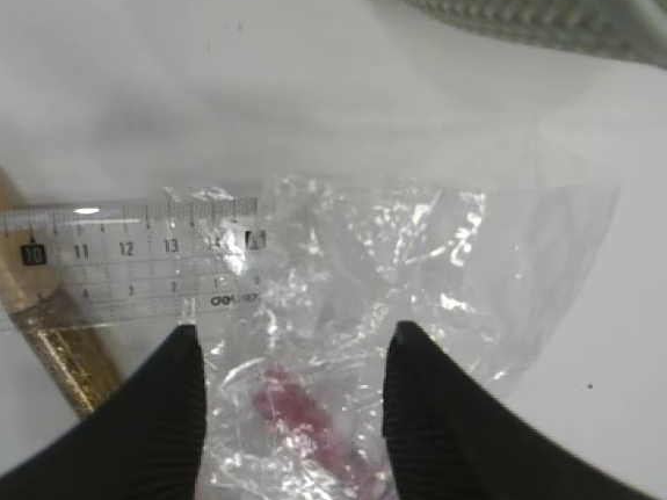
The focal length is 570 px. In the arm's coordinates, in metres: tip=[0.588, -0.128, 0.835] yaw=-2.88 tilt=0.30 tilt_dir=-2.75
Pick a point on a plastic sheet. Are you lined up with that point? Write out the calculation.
Plastic sheet: pixel (487, 268)
Spot straight below the gripper: (265, 291)
Offset right in the picture ~ 0.083 m
Offset up in the picture ~ -0.017 m (measured in the arm's xy plane; from this camera angle, the point appears above the landing spot)
Picture right, in the arm's axes = (cos(yaw), sin(yaw)) = (cos(-2.88), sin(-2.88)) = (-0.966, -0.259)
Picture up, in the arm's axes = (-sin(yaw), cos(yaw)) = (0.259, -0.966)
Move = offset right * picture right + offset up * picture up = 0.083 * (-0.966, -0.259) + (-0.017) * (0.259, -0.966) = (-0.085, -0.005) m
Goal = tip + move = (0.588, -0.128) + (-0.085, -0.005) = (0.503, -0.133) m
Length of the move = sqrt((-0.085)**2 + (-0.005)**2) = 0.085 m
Lined up (within 0.02 m)? 0.085 >= 0.02, so no
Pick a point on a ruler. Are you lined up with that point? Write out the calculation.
Ruler: pixel (131, 260)
Spot straight below the gripper: (265, 291)
Offset right in the picture ~ -0.030 m
Offset up in the picture ~ 0.010 m
Picture right, in the arm's axes = (cos(yaw), sin(yaw)) = (cos(-2.88), sin(-2.88)) = (-0.966, -0.259)
Picture up, in the arm's axes = (-sin(yaw), cos(yaw)) = (0.259, -0.966)
Move = offset right * picture right + offset up * picture up = -0.030 * (-0.966, -0.259) + 0.010 * (0.259, -0.966) = (0.032, -0.002) m
Goal = tip + move = (0.588, -0.128) + (0.032, -0.002) = (0.620, -0.130) m
Length of the move = sqrt(0.032**2 + (-0.002)**2) = 0.032 m
Lined up (within 0.02 m)? 0.032 >= 0.02, so no
